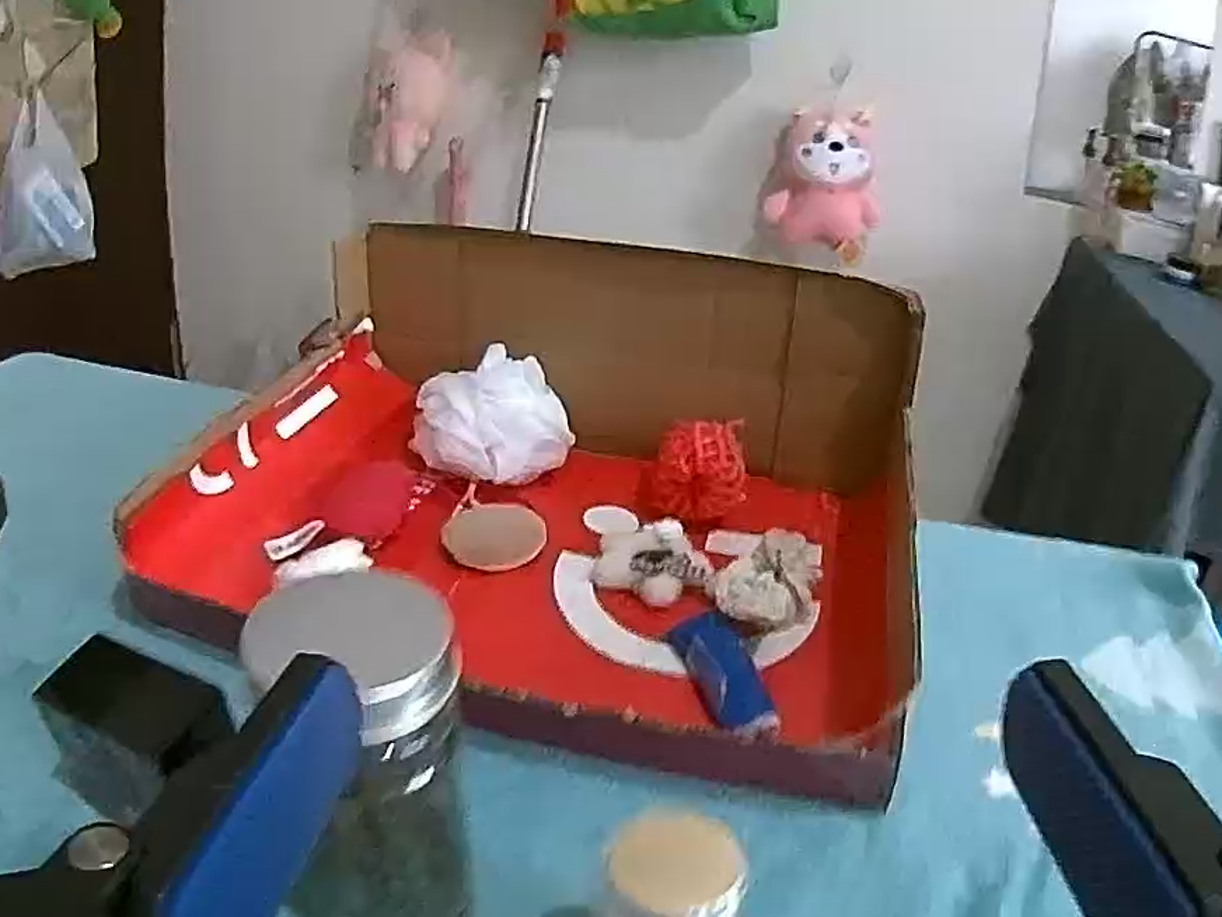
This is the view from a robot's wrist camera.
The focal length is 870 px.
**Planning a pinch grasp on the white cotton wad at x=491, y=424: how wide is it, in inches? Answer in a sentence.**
The white cotton wad at x=491, y=424 has a width of 3.3 inches.

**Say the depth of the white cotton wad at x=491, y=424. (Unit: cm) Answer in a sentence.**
The distance from the camera to the white cotton wad at x=491, y=424 is 48.2 centimetres.

